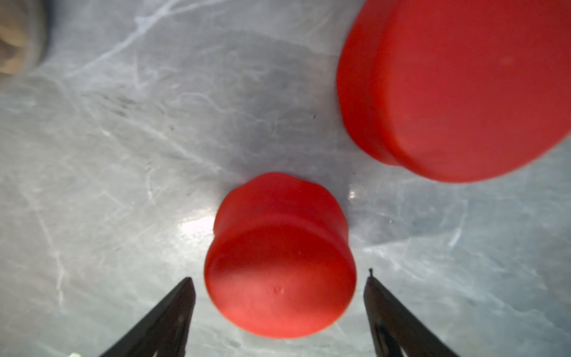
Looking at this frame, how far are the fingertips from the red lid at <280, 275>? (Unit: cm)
1.6 cm

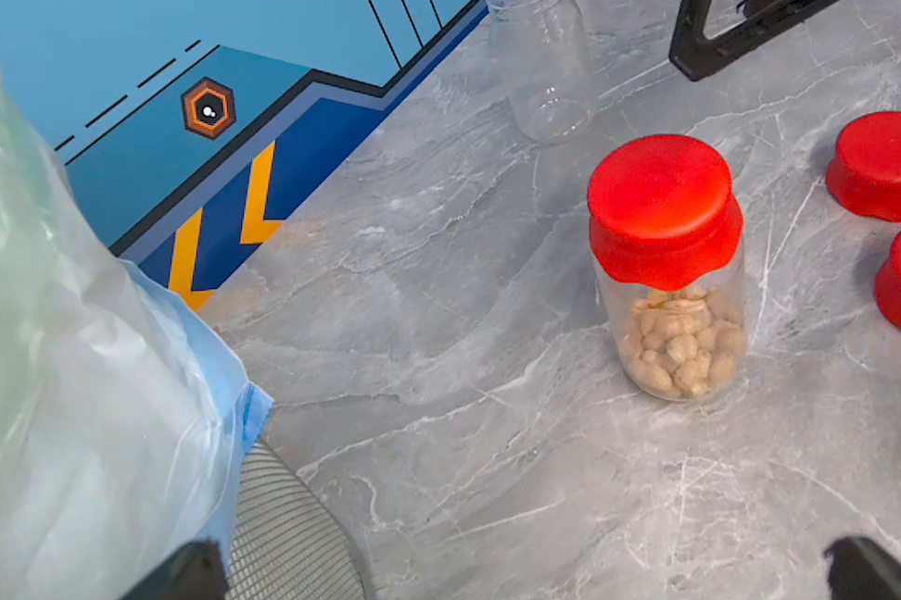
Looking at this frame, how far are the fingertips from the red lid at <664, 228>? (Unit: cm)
18.4 cm

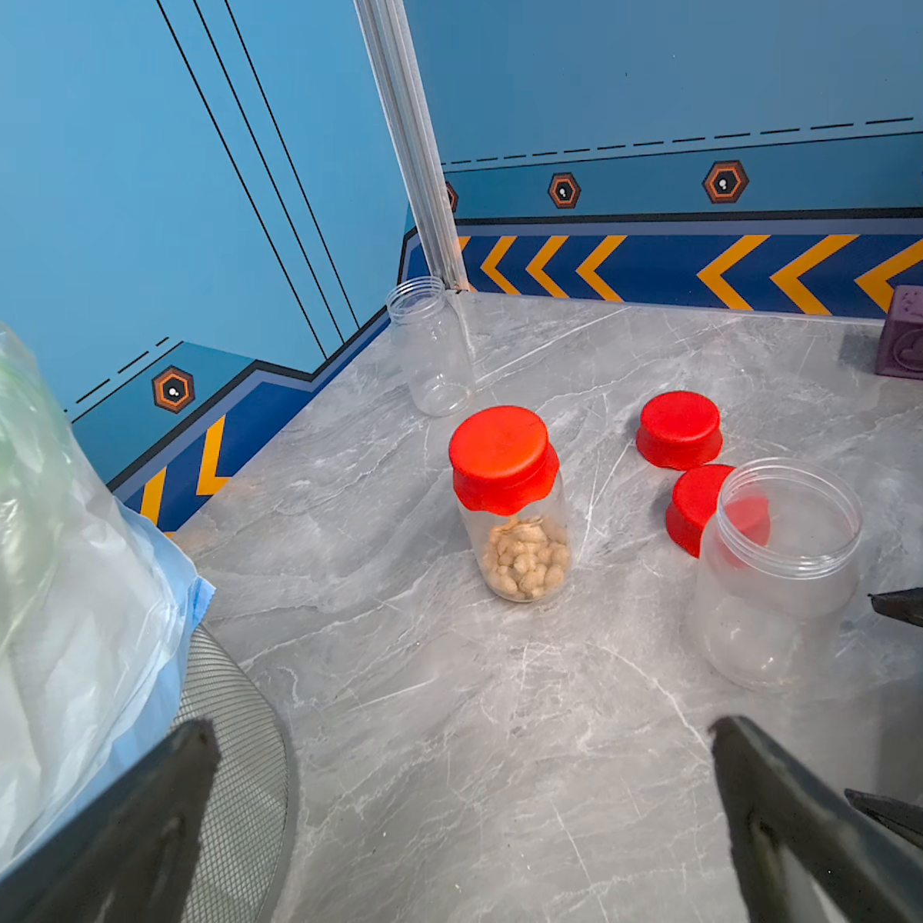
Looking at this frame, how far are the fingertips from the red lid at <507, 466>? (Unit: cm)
22.3 cm

